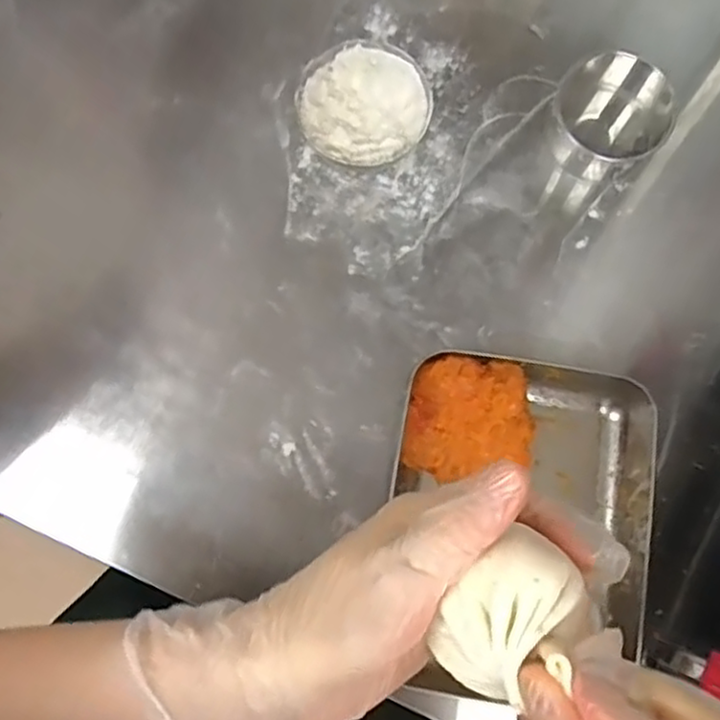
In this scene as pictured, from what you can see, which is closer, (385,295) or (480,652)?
(480,652)

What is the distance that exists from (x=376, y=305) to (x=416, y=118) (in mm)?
162

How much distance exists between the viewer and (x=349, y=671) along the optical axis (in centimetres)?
23.7

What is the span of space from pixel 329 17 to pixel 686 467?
0.640 meters

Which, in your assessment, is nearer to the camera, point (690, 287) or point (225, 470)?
point (225, 470)

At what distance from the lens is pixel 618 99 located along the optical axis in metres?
0.610

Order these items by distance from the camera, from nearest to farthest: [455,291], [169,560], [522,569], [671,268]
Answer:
[522,569] < [169,560] < [455,291] < [671,268]

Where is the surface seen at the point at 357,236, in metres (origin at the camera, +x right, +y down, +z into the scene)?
(-0.002, -0.107, 0.601)

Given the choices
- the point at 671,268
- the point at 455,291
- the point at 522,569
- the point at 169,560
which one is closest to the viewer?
the point at 522,569

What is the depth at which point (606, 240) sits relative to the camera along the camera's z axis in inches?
37.14

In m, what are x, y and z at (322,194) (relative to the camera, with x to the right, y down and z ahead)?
(-0.033, -0.146, 0.609)

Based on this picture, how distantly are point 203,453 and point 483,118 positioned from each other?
0.383 meters

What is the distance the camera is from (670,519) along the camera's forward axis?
0.822m

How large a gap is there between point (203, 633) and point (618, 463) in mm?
412

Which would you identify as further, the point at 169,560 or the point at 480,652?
the point at 169,560

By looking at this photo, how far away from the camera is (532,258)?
59.5 cm

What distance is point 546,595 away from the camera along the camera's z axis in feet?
0.751

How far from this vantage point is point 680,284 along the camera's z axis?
0.936m

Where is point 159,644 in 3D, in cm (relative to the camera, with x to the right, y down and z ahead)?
(-7.2, 10.2, 24.7)

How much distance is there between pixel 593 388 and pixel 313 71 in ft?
1.156

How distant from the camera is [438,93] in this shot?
2.042ft

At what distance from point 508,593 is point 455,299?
0.389 m

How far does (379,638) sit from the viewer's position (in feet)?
0.765
